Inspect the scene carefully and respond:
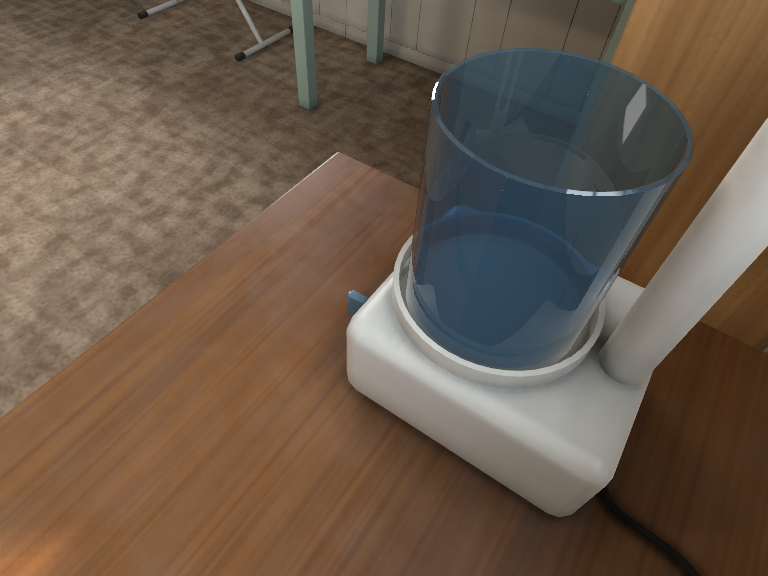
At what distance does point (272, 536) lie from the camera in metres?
0.344

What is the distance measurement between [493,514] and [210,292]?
1.001 ft

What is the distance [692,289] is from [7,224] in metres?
1.834

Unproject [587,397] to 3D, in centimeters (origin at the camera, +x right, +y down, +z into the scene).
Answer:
(12.9, 6.9, 32.2)

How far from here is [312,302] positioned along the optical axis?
18.50 inches

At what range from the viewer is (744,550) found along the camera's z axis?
355mm

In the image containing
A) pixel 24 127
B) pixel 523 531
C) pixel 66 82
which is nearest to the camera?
pixel 523 531

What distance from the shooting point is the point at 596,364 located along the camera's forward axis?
33.8 centimetres

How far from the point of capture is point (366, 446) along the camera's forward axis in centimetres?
38.7

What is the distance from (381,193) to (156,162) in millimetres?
1462

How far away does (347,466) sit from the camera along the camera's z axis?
0.377 meters

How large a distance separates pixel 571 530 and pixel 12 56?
2.718m

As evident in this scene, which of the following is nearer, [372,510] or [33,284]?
[372,510]

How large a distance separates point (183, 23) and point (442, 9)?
1244 mm

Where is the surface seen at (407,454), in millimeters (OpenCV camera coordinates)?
(18, 126, 385)

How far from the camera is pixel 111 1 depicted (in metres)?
2.518

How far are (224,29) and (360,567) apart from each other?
2.598 meters

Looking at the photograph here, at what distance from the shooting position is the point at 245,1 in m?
2.598

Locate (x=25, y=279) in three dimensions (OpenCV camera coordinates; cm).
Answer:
(-99.5, -2.4, 141.4)

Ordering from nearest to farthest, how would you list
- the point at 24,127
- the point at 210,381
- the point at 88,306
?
the point at 210,381, the point at 88,306, the point at 24,127

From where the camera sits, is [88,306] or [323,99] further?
[323,99]

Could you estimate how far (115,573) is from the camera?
32.6cm

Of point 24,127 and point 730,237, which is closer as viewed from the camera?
point 730,237
